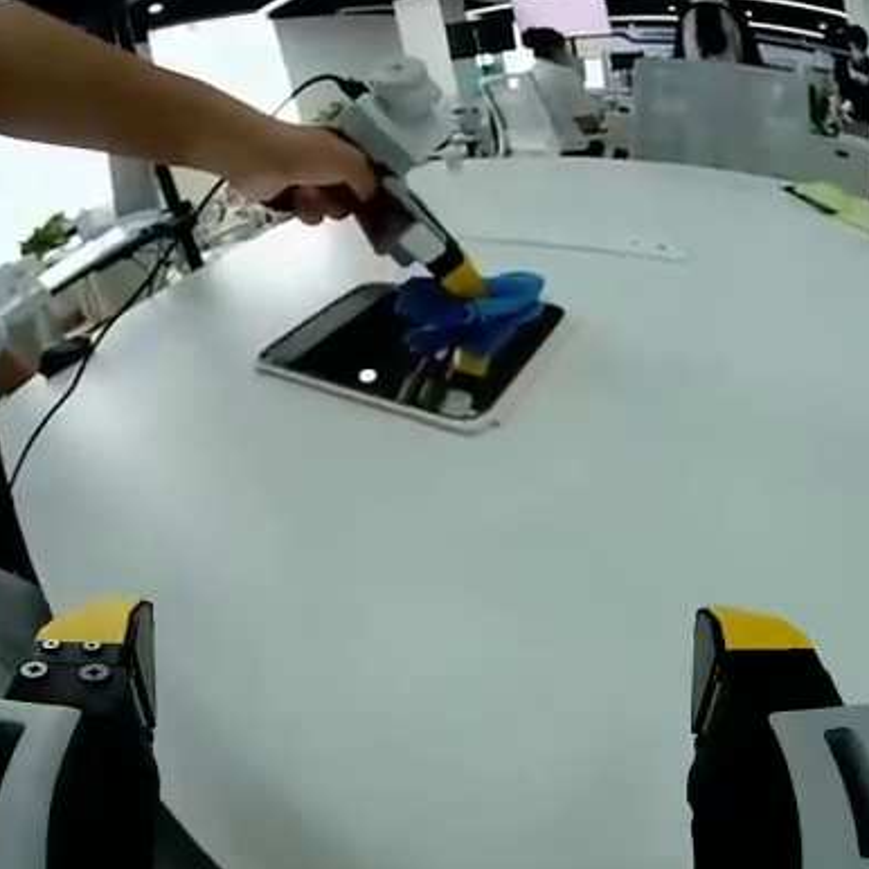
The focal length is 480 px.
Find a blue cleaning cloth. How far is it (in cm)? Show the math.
Pixel: (446, 320)
Edge pixels: (409, 319), (537, 313)
Size in pixels = √((537 - 409)² + (319 - 313)²) = 128 px
Physical size ≈ 10.3 cm
Distance from the camera = focal length · physical size / size in pixels = 480 · 10.3 / 128 = 38.6 cm
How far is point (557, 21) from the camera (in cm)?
225.4
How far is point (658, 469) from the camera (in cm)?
21.9
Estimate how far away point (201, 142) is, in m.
0.242
